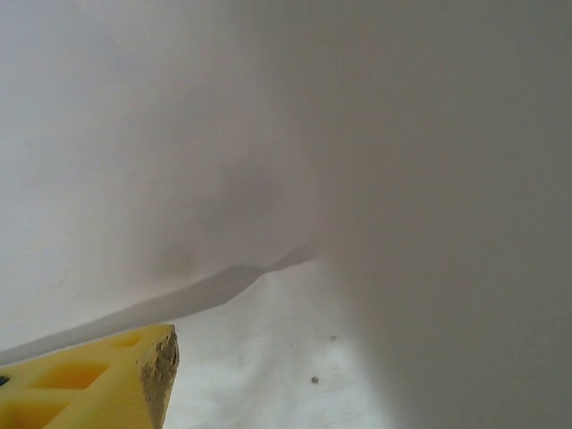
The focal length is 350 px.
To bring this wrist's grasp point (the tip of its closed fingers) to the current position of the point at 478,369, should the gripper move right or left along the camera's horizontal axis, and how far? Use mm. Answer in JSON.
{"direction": "right", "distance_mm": 38}

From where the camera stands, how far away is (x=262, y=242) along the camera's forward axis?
0.113 meters

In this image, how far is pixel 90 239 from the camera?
0.361 feet

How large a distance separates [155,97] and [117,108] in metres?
0.012

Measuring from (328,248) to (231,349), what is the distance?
4.7 centimetres

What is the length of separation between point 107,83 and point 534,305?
0.159 meters

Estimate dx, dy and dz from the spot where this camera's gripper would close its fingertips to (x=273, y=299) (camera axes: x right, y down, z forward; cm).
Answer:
(-0.5, -0.6, 2.1)

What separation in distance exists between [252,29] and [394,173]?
0.063 meters

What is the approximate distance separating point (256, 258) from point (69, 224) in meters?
0.060

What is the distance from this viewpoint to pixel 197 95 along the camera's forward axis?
108mm

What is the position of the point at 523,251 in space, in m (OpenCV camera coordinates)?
(0.081, 0.013, 0.119)

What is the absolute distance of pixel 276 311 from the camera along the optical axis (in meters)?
0.116

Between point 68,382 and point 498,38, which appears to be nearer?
point 68,382

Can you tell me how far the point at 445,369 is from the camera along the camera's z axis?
7.0 centimetres

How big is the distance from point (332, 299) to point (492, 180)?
0.066 m

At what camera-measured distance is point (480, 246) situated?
118 mm

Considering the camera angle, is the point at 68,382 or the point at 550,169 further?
the point at 550,169

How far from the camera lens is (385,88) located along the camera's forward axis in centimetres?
11.0

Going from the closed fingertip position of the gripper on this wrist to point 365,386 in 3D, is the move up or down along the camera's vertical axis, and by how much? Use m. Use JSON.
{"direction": "down", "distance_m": 0.026}

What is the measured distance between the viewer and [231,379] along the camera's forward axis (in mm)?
117

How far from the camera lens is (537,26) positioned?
0.363 feet

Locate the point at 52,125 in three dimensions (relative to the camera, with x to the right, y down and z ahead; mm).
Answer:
(-71, -27, 106)

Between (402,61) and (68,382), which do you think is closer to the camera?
(68,382)

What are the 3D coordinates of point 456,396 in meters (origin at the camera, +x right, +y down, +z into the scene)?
(0.032, 0.034, 0.066)

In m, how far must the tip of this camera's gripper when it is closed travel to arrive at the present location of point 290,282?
0.024
